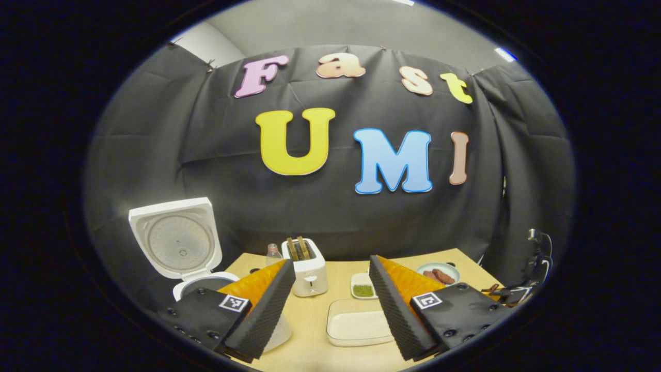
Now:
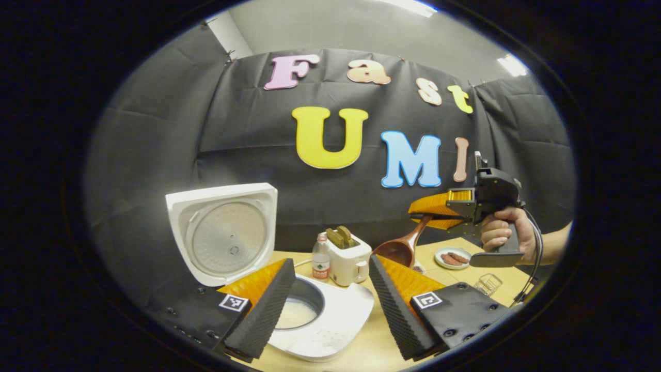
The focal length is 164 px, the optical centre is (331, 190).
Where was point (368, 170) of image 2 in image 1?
[341, 175]
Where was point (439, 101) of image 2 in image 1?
[429, 90]
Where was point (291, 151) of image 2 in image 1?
[258, 158]
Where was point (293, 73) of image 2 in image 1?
[262, 78]
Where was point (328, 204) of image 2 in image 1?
[297, 212]
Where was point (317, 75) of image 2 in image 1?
[286, 76]
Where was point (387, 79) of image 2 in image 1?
[361, 71]
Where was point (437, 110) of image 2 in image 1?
[427, 101]
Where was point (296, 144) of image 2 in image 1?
[261, 151]
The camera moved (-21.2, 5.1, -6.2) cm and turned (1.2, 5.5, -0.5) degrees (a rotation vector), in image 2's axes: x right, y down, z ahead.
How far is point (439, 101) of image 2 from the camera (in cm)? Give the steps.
Match in image 1: (429, 90)
Lens distortion: too large to triangulate
Depth by eye ≈ 70.5 cm
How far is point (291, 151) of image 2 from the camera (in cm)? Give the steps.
Match in image 1: (258, 158)
Lens distortion: too large to triangulate
Depth by eye ≈ 70.5 cm
